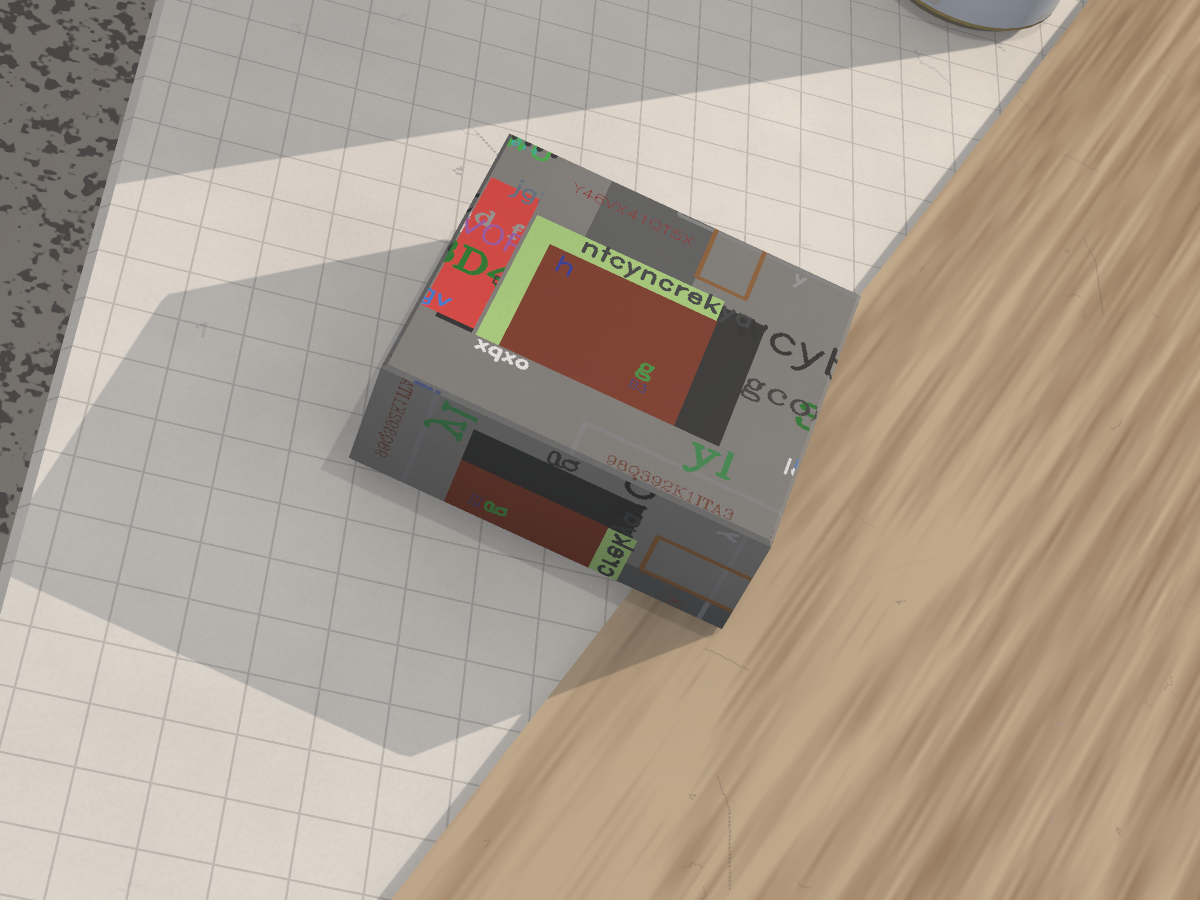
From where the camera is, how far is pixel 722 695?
452 mm

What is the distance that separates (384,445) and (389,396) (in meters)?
0.013

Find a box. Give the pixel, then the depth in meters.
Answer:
[609, 381], 0.453 meters

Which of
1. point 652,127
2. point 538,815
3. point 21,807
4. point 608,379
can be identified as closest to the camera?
point 21,807

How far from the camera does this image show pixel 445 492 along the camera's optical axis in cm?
45.8

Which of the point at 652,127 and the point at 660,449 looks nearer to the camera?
the point at 660,449

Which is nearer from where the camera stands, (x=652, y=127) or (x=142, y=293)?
(x=142, y=293)

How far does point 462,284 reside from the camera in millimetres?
457

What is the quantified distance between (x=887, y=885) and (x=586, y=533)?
85 millimetres

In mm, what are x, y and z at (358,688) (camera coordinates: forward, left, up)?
(432, 43, -42)

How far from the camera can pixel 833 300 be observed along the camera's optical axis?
48.4cm

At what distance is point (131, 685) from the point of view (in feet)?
1.374

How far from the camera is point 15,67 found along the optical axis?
151.2cm

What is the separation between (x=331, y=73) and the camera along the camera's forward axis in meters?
0.526

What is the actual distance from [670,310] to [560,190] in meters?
0.034

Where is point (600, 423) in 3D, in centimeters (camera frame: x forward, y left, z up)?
(44.6, 0.0, 0.5)

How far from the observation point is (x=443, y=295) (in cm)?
45.4

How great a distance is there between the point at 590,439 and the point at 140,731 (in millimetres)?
96
